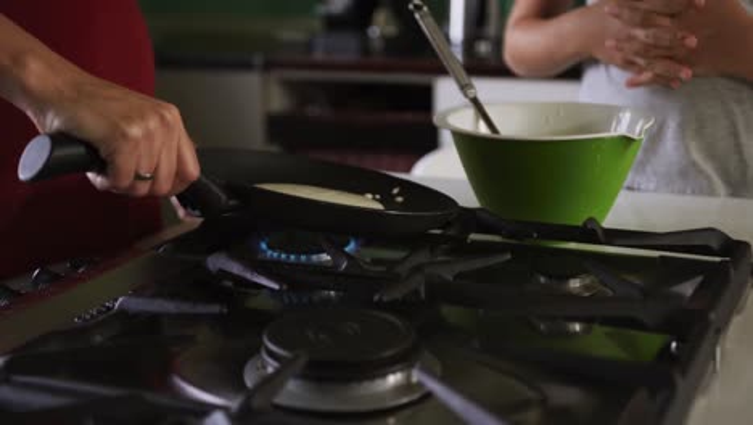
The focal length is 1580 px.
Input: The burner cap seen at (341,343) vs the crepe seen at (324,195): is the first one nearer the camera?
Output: Yes
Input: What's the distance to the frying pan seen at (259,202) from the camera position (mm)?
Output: 1431 mm
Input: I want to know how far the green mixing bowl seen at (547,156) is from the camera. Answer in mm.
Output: 1555 mm
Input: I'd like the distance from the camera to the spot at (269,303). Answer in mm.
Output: 1364 mm
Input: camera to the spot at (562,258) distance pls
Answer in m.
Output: 1.437 m
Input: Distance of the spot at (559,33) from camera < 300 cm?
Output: Yes
